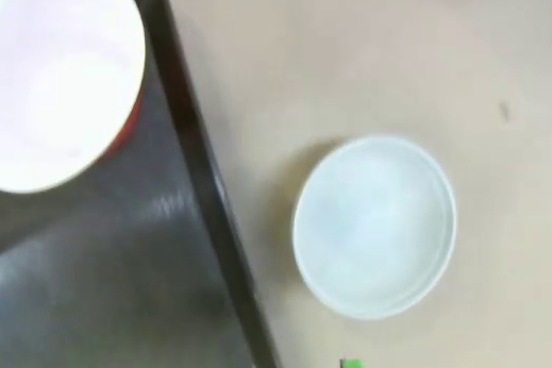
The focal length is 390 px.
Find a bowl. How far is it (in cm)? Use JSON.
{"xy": [373, 227], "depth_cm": 27.9}
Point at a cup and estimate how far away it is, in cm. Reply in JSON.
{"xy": [47, 78], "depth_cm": 13.4}
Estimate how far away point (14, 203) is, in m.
0.22
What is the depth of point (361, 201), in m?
0.27
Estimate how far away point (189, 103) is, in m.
0.22
